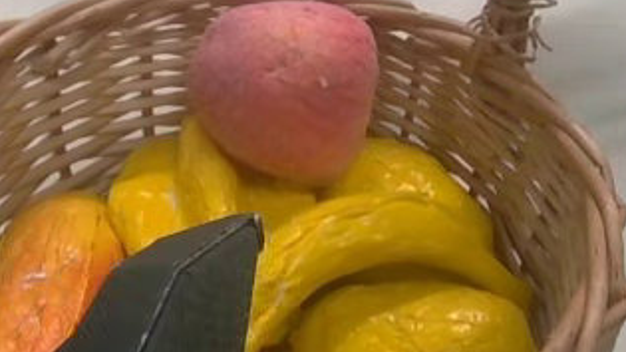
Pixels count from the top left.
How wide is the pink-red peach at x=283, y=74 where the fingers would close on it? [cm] about 6.3 cm
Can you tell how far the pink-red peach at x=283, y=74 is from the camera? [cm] about 24.2 cm
